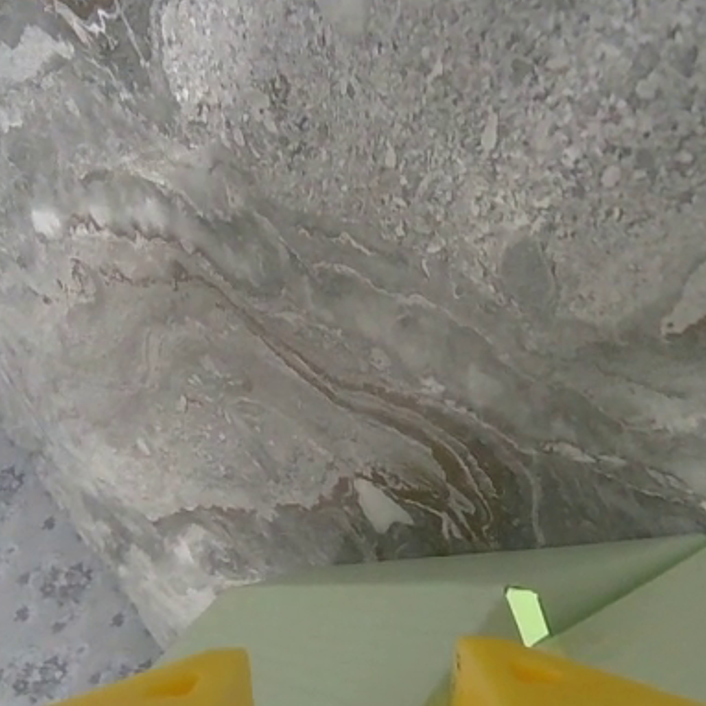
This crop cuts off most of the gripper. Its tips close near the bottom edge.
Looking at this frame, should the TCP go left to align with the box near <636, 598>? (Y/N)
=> N
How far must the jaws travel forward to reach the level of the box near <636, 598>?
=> about 1.8 centimeters
